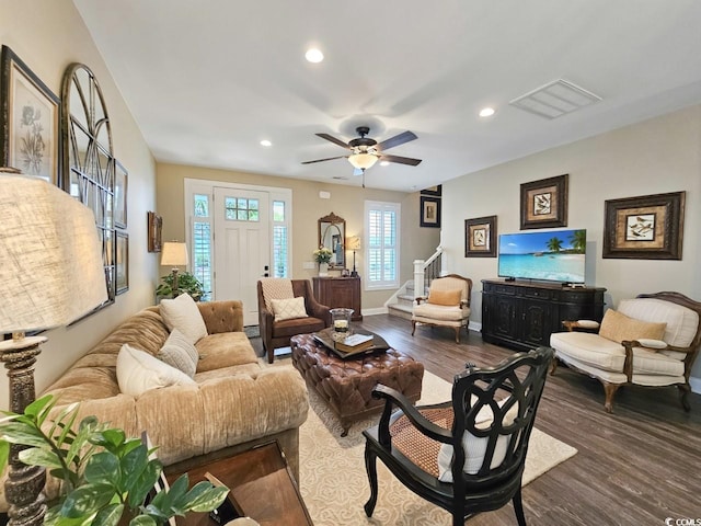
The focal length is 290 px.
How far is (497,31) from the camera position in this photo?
1.84 metres

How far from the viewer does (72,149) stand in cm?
153

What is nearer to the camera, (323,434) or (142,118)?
(323,434)

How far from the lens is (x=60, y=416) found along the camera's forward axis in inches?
21.6

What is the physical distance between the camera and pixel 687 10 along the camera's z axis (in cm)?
168

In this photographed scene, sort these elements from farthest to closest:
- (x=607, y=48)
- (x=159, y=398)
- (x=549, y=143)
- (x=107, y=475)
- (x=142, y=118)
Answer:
(x=549, y=143) → (x=142, y=118) → (x=607, y=48) → (x=159, y=398) → (x=107, y=475)

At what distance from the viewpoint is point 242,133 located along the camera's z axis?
3406 mm

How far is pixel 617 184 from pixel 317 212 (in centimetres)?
448

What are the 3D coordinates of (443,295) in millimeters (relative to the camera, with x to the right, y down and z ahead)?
(1507, 526, 4699)

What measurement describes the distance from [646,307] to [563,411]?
4.70ft

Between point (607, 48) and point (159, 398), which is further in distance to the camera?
point (607, 48)

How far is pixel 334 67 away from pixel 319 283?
12.5ft

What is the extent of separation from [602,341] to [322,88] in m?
3.51

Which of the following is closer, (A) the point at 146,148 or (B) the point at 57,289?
(B) the point at 57,289

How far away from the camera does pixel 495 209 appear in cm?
468

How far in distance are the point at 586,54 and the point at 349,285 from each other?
4.39m

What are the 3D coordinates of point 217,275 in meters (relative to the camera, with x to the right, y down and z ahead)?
(-2.30, 0.22, 4.98)

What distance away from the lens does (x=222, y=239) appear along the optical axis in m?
5.00

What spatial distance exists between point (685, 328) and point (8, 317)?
13.6 ft

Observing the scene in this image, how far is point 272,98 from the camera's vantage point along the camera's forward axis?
264 cm

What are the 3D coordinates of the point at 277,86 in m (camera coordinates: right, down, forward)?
(-0.62, -1.51, 2.46)

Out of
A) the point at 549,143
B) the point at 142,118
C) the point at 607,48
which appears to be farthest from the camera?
the point at 549,143

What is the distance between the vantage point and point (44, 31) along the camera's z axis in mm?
1357
